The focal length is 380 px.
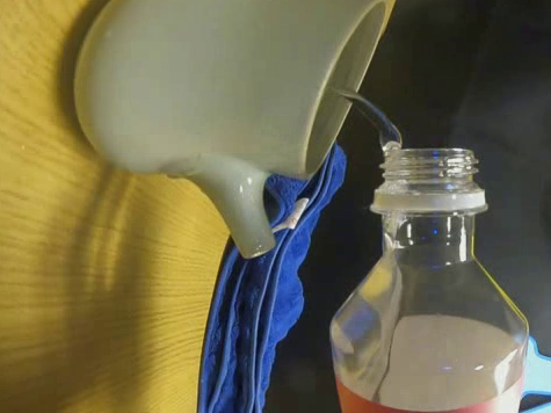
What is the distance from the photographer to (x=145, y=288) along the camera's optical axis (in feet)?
0.626

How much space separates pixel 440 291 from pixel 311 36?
73 mm

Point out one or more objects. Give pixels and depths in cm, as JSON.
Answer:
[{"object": "open white teapot", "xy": [219, 64], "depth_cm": 7.4}]

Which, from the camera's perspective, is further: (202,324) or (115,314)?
(202,324)

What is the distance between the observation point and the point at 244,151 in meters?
0.082

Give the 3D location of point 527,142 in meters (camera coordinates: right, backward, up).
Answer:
(0.409, -0.520, 0.143)

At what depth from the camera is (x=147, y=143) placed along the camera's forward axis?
0.087 metres

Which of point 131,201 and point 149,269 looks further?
point 149,269

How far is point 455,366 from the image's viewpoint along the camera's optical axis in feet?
0.230

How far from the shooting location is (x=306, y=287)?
50.2cm

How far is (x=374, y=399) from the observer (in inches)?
3.09

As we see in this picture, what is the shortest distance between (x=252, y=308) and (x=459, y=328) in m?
0.220

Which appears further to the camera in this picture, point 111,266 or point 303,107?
point 111,266

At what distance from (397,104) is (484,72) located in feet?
0.649

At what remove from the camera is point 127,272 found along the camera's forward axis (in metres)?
0.171

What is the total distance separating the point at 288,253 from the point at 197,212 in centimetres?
12.5

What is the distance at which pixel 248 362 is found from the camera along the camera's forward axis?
26.8 centimetres

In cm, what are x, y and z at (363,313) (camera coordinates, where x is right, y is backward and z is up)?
(2.2, -9.0, -3.1)
